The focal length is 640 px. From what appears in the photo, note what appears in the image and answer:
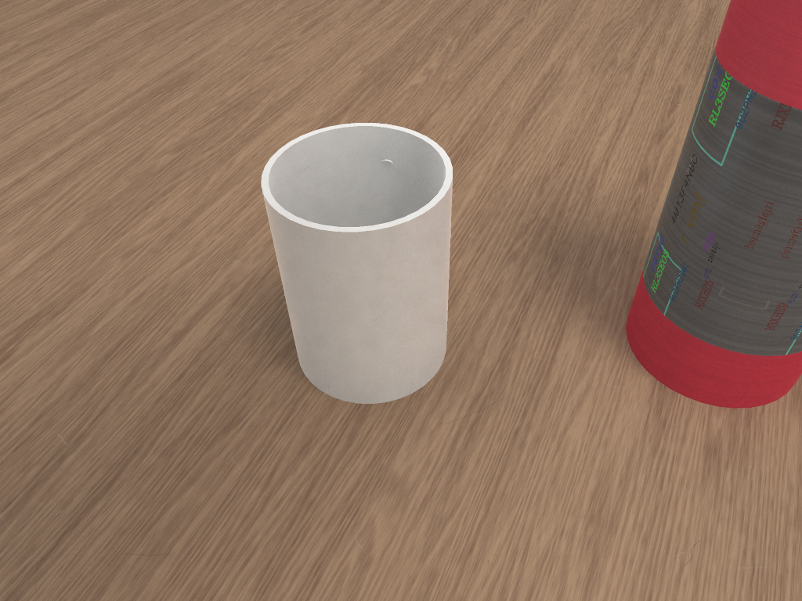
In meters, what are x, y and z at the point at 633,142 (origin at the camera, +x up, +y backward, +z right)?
(0.121, -0.490, 0.176)

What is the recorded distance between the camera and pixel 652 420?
1.027 ft

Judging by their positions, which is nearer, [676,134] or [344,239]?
[344,239]

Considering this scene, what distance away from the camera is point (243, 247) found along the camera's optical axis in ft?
1.355

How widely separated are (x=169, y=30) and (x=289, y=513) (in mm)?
560

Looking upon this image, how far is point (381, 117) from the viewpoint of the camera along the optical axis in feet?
1.722

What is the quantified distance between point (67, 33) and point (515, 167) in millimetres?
500

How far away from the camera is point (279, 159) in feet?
0.938

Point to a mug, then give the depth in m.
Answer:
[363,275], 0.262 m

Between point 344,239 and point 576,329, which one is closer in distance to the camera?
point 344,239

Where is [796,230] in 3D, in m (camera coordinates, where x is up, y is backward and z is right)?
(0.026, -0.241, 0.148)

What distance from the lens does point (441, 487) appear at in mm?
291

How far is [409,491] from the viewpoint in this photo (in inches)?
11.41

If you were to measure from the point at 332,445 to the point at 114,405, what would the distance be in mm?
116

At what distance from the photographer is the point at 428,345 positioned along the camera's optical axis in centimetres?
31.2

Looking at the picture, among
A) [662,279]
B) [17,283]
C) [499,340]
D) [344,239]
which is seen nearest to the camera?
[344,239]

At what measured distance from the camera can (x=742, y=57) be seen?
22.6 cm

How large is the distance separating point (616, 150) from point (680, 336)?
22.2cm
